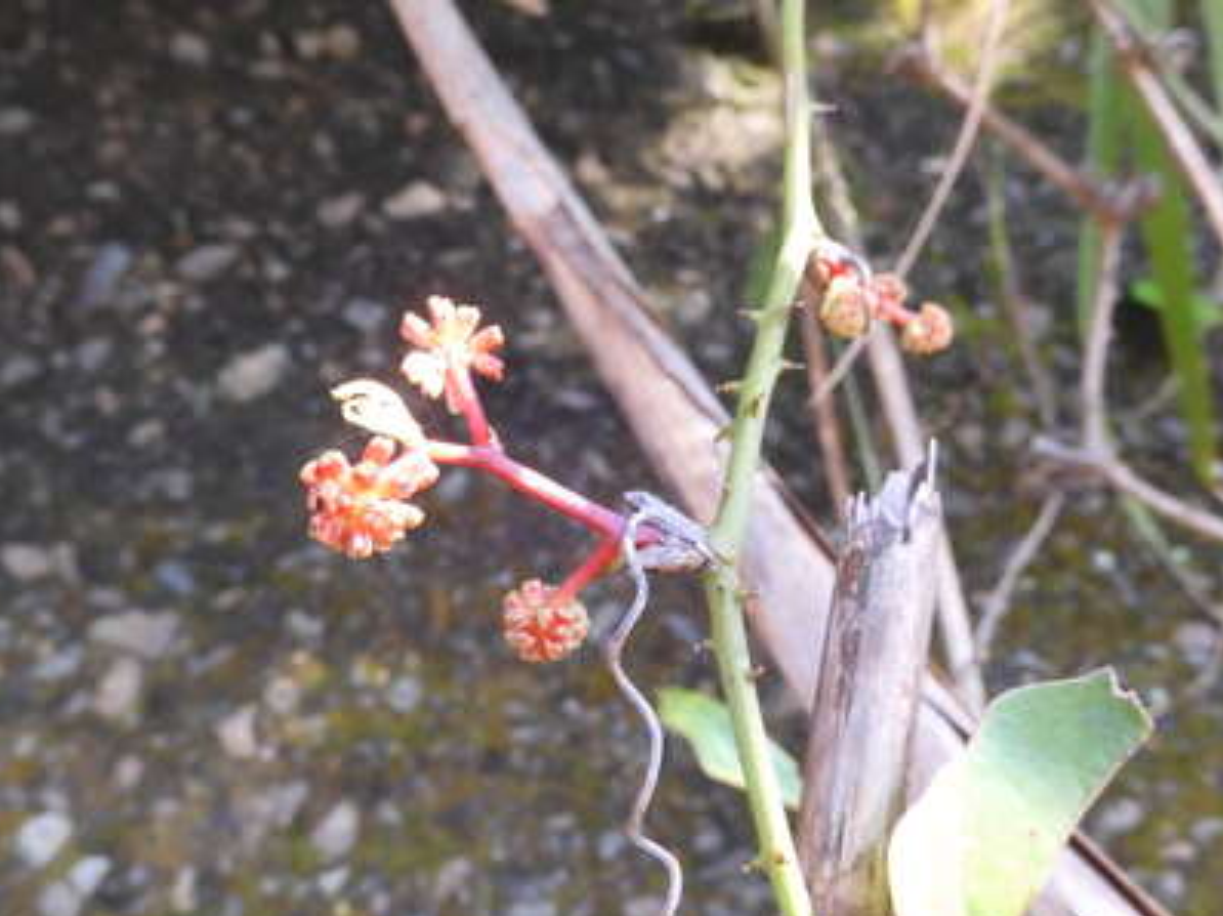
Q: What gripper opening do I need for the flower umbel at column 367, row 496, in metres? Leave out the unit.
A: 0.015
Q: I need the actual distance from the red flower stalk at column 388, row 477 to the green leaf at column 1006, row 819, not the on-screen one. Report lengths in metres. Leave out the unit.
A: 0.075
